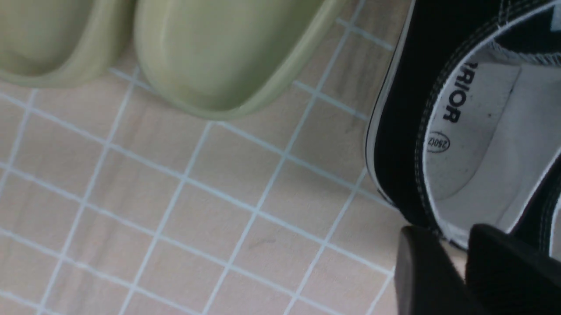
Quick one: depth of the black sneaker at 394,131?
Answer: About 19.2 cm from the camera.
What's the camera's distance to point 391,301?
Answer: That's 25.9 cm.
I'd like to know the distance between the black sneaker at 394,131 and point 235,145.
Answer: Looks like 9.3 cm.
How much distance lies between point 391,301 and point 33,258, point to point?
Answer: About 22.9 cm, straight-line.
From point 383,88, how far is point 248,53?
Answer: 7.6 cm or so.
